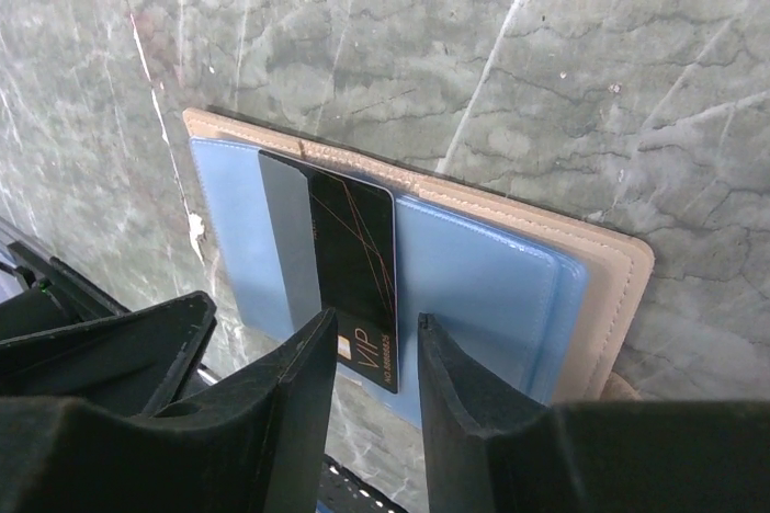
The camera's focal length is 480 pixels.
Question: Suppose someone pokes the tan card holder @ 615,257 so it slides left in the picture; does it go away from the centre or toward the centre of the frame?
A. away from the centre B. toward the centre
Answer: B.

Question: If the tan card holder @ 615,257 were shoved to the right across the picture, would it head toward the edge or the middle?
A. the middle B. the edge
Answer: B.

